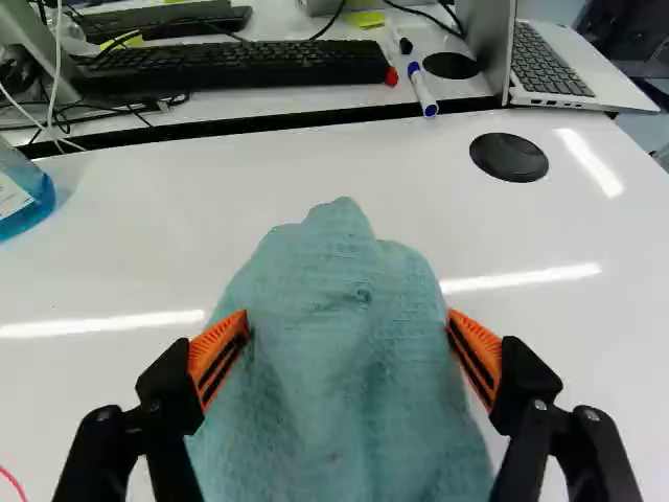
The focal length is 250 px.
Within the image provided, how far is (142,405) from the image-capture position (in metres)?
0.100

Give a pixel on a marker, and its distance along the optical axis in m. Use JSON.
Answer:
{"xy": [423, 90], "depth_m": 0.337}

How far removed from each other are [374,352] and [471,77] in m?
0.450

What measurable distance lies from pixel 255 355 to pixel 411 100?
0.377m

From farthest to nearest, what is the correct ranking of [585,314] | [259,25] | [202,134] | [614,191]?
[259,25], [202,134], [614,191], [585,314]

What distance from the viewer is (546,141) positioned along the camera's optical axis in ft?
1.027

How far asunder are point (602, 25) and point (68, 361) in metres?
2.559

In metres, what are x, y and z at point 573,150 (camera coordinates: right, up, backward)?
(0.286, 0.138, -0.305)

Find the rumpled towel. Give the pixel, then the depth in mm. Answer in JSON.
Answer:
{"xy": [341, 388], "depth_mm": 134}

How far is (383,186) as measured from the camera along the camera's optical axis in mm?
276

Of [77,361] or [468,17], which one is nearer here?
[77,361]

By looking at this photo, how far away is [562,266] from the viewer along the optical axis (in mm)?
224

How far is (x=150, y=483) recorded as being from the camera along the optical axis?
14.8 centimetres

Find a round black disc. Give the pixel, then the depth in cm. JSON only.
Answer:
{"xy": [508, 156], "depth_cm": 29.7}

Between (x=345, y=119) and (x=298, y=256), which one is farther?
(x=345, y=119)

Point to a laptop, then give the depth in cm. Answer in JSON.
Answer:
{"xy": [566, 69], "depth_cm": 37.6}

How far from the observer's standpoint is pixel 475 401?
6.76 inches

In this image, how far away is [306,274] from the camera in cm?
15.1

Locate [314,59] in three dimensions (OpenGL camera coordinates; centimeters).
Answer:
(-4.4, 29.2, -35.9)

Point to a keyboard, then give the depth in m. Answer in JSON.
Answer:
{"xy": [240, 69], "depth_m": 0.348}

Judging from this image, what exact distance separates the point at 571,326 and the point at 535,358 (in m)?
0.124

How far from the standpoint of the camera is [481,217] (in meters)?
0.253
